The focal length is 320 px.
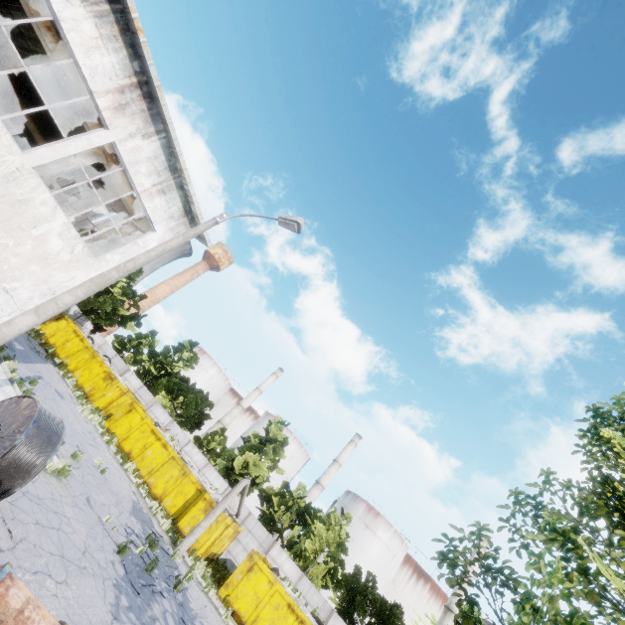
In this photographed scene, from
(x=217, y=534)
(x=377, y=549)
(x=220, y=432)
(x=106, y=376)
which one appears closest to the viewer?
(x=217, y=534)

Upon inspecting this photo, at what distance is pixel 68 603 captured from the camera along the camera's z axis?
7.11 m

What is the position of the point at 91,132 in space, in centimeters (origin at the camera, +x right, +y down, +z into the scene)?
(-733, -598, 1061)

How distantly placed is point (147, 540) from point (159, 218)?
557 inches

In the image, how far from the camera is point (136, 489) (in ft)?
61.5

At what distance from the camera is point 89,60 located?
31.5 feet

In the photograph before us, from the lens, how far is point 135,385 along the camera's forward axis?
33854mm

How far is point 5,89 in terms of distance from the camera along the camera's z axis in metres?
18.8

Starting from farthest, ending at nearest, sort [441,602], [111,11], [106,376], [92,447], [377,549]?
[441,602]
[377,549]
[106,376]
[92,447]
[111,11]

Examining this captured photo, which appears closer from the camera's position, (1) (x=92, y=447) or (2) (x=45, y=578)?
(2) (x=45, y=578)

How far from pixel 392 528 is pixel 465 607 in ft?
94.2

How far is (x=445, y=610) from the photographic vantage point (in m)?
43.3

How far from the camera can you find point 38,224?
10624 mm

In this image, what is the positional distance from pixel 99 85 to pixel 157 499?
71.6 ft

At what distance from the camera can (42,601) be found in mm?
6519

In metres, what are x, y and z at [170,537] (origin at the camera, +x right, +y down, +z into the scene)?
(-7.88, 12.45, 17.64)

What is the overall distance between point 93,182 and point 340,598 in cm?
3700

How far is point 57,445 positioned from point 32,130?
23251 mm

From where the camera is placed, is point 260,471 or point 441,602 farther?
point 441,602

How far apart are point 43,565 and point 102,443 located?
48.4ft

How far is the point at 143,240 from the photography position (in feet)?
44.7

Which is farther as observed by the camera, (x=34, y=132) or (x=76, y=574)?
(x=34, y=132)

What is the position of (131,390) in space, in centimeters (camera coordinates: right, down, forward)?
(-1744, 757, 3072)
